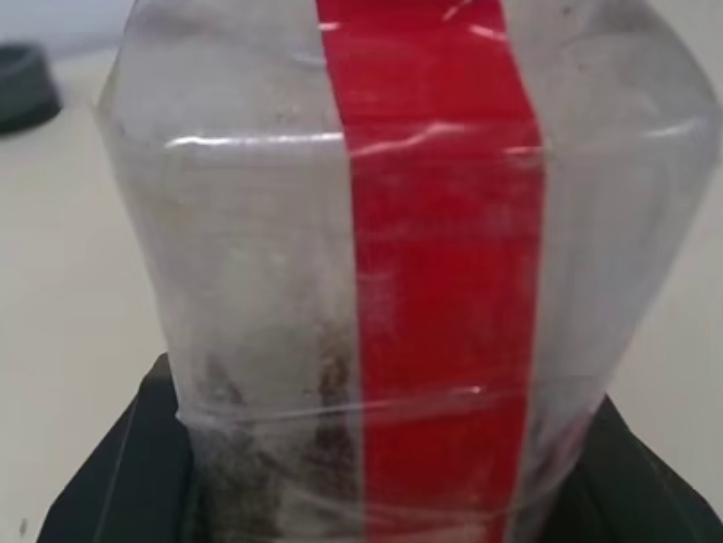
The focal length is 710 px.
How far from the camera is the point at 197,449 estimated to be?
0.206 feet

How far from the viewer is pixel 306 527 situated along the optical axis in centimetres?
6.0

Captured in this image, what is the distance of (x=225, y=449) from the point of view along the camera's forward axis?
60 millimetres

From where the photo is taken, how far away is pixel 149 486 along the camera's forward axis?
0.06 metres

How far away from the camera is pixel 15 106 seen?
0.41m

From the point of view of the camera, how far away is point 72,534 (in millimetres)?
57

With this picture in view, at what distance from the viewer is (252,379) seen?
5.8 centimetres

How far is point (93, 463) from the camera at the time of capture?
0.06 m
